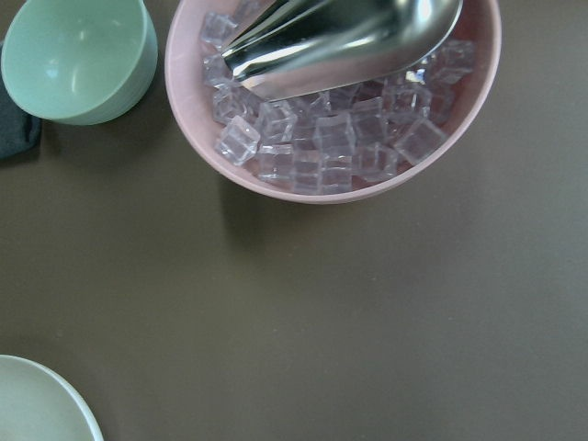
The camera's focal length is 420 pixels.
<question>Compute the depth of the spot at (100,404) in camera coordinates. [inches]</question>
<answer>13.4 inches</answer>
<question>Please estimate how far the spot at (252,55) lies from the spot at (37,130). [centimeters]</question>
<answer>25.1 centimeters</answer>
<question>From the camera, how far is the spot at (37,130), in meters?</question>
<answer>0.396 meters</answer>
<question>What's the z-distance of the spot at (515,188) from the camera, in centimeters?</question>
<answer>30.4 centimeters</answer>
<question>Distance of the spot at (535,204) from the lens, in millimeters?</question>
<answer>300 millimeters</answer>
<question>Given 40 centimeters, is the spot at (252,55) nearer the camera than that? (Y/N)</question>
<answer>Y</answer>
